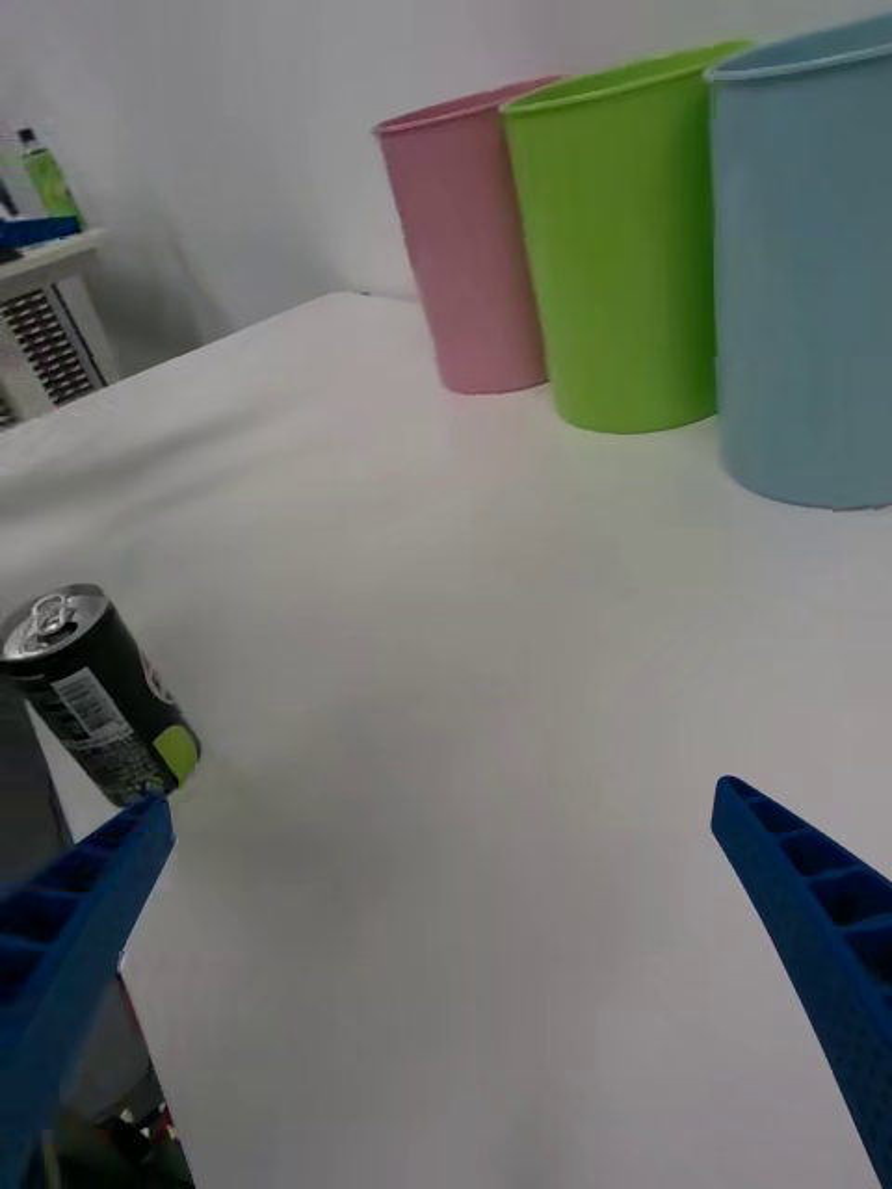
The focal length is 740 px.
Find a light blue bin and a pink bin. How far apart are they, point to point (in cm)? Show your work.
Light blue bin: pixel (811, 270), depth ~ 35.8 cm
Pink bin: pixel (476, 235), depth ~ 58.5 cm
Offset across the image ~ 20.2 cm
Depth offset = 58.5 - 35.8 = 22.7 cm
Distance = sqrt(offset across the image**2 + depth offset**2) = sqrt(20.2**2 + 22.7**2) = 30.4 cm
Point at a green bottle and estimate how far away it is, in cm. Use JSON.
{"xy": [45, 177], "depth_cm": 156.3}
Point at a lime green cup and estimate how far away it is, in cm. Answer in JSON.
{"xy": [623, 238], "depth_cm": 46.7}
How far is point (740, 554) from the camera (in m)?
0.412
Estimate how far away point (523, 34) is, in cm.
63.3
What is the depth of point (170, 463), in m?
0.718
